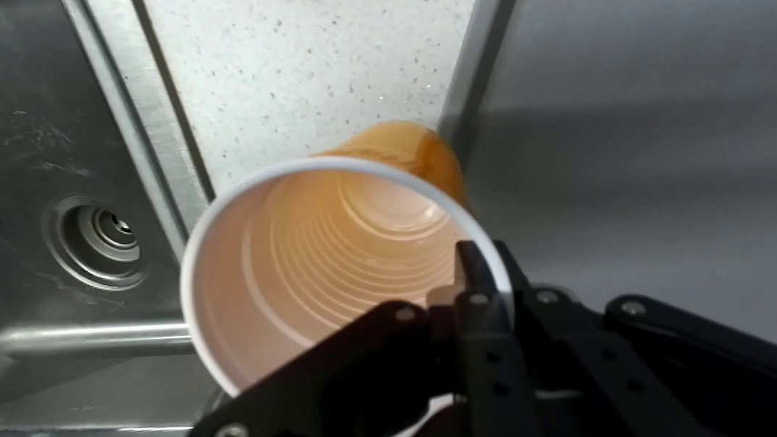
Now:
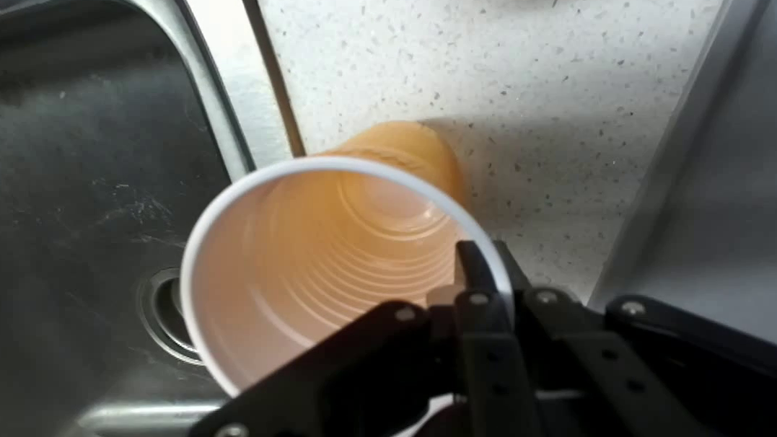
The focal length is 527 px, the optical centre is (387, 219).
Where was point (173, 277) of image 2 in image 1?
[77, 207]
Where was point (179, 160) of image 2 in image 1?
[74, 88]
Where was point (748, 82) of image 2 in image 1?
[525, 20]
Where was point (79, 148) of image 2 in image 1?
out of view
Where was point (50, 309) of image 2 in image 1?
out of view
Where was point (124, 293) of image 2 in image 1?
[29, 220]
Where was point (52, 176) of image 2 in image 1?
out of view
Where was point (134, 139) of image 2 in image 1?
[28, 66]
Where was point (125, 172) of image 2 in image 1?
[22, 99]
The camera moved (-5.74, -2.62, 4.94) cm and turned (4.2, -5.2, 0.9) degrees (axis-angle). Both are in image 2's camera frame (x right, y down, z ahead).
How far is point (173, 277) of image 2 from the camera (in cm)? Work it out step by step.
Same point in image 1: (77, 207)
Lens distortion: small
Corrected for the turn = (77, 207) rotated by (-4.2, 5.2, -0.9) degrees = (138, 250)
Shift in x = 138 - 173 = -35 px
Pixels from centre = 138 - 387 = -249 px
Depth = (focal length * move right - pixels from centre * move ahead) / shift = (527 * (-5.74) - (-249) * 4.94) / (-35) = (-3024.98 - (-1230.06)) / (-35) = -1794.92 / (-35) = 51.3 cm
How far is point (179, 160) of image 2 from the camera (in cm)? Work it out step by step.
Same point in image 1: (74, 88)
Lens distortion: small
Corrected for the turn = (74, 88) rotated by (-4.2, 5.2, -0.9) degrees = (138, 138)
Shift in x = 138 - 179 = -41 px
Pixels from centre = 138 - 387 = -249 px
Depth = (focal length * move right - pixels from centre * move ahead) / shift = (527 * (-5.74) - (-249) * 4.94) / (-41) = (-3024.98 - (-1230.06)) / (-41) = -1794.92 / (-41) = 43.8 cm
